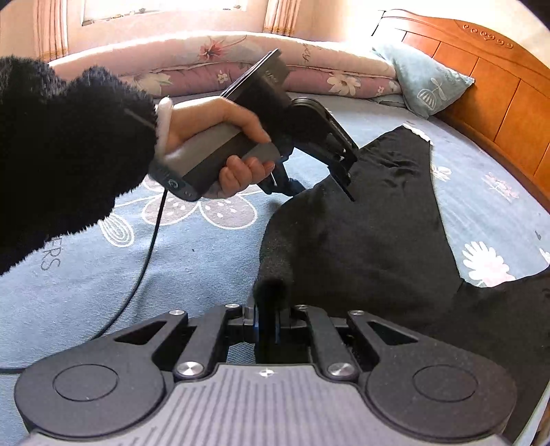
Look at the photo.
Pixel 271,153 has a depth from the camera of 0.237m.
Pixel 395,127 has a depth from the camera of 0.668m.
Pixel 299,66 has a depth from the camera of 0.720m.
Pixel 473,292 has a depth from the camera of 0.258m.
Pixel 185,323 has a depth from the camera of 0.086m.
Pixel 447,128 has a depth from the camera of 0.876m.
